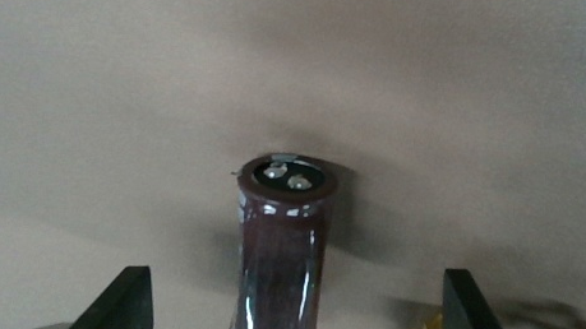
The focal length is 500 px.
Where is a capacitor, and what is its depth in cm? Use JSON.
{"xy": [282, 263], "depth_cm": 14.3}
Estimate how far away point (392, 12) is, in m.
0.14
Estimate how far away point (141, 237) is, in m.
0.18
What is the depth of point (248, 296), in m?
0.15
